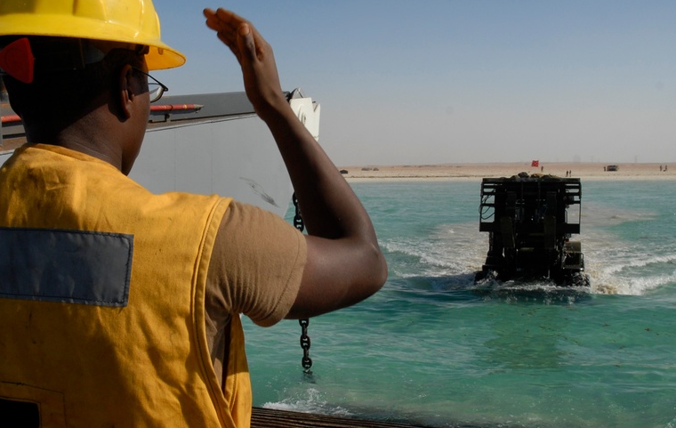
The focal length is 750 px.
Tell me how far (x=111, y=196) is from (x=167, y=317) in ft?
0.79

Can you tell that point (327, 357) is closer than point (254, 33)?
No

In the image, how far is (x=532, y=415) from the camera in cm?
1198

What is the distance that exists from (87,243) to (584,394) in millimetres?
13273

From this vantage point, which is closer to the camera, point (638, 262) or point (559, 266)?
point (559, 266)

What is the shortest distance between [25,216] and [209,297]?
1.24ft

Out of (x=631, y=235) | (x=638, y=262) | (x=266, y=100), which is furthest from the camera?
(x=631, y=235)

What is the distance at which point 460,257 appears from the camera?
3127 centimetres

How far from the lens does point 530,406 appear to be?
12.6 metres

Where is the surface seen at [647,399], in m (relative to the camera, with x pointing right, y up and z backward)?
(5.41, -3.26, -13.04)

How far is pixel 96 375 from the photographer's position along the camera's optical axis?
1.33 metres

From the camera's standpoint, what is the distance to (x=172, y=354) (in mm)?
1307

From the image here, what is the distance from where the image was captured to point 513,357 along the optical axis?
632 inches

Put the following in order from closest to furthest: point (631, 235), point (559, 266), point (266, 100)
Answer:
1. point (266, 100)
2. point (559, 266)
3. point (631, 235)

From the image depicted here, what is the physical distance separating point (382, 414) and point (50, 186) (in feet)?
36.2

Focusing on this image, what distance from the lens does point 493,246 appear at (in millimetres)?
22381

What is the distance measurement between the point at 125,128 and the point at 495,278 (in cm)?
2165

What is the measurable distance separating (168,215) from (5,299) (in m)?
0.35

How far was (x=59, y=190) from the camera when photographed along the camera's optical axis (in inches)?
53.8

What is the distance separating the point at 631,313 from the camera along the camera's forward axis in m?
20.0

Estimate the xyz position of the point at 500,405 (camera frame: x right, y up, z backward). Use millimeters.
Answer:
(2742, -3228, -12630)

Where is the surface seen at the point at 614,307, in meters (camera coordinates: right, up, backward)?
(7.61, -2.57, -20.49)
